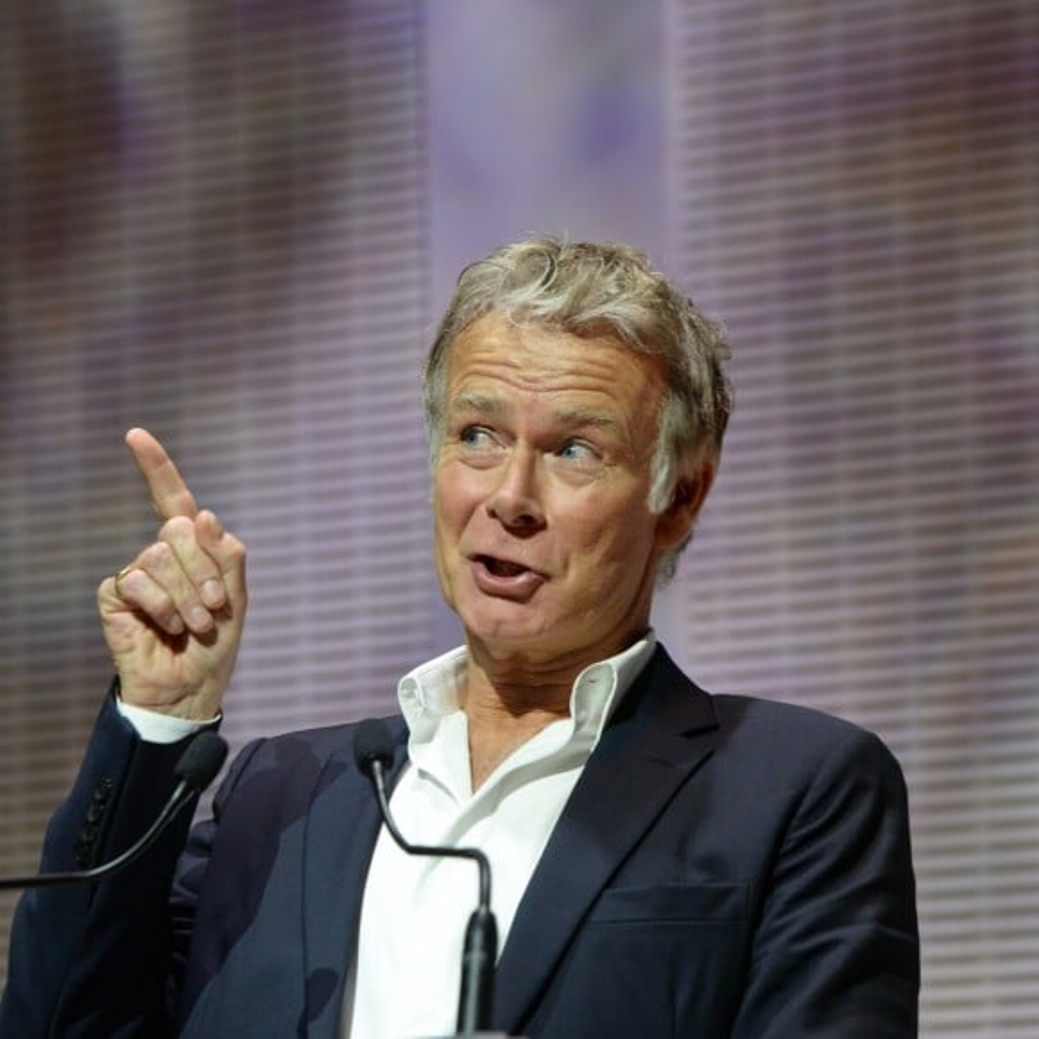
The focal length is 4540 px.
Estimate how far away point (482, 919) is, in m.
3.852
